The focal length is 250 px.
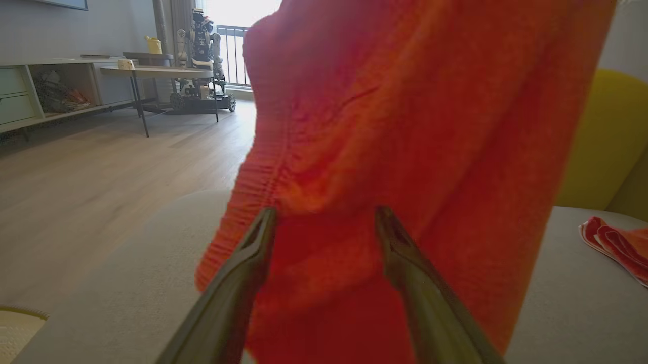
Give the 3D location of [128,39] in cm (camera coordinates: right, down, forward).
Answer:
(-182.0, -126.5, 225.2)

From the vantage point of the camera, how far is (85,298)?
0.843 feet

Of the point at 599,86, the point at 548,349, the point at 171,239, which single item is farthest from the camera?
the point at 599,86

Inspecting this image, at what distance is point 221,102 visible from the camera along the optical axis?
2503mm

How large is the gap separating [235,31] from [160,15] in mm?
890

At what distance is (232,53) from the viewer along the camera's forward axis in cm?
319.5

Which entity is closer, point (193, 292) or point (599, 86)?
point (193, 292)

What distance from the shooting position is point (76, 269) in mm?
694

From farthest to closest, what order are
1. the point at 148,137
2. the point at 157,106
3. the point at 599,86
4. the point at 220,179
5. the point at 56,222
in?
1. the point at 157,106
2. the point at 148,137
3. the point at 220,179
4. the point at 56,222
5. the point at 599,86

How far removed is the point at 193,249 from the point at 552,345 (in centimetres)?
40.7

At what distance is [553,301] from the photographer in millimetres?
269

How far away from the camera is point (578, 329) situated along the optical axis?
0.238 m

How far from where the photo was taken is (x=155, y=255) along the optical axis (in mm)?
314

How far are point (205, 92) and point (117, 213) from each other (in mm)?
1790

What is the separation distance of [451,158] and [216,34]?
2815mm

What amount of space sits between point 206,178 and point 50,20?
67.83 inches

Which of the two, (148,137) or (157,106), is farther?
(157,106)

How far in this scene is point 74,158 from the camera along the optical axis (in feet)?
4.355

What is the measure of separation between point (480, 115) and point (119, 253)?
42.4 centimetres

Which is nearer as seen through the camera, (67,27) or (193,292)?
(193,292)

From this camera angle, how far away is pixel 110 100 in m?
1.876

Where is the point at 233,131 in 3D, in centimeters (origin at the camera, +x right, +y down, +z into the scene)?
(-71.7, -34.2, 198.4)

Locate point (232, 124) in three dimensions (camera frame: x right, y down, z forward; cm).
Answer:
(-79.1, -43.7, 217.5)
